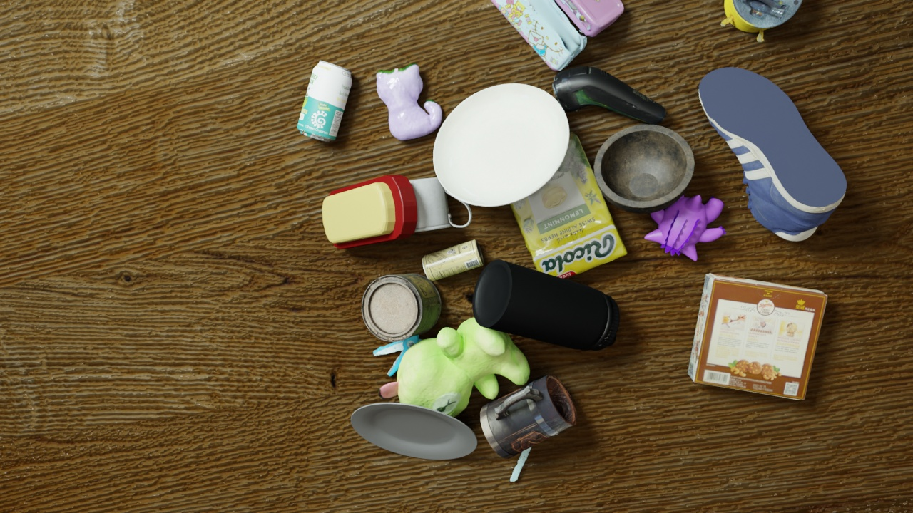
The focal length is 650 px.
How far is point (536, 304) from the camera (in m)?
0.80
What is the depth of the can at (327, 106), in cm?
90.0
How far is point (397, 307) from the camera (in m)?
0.87
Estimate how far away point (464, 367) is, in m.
0.85
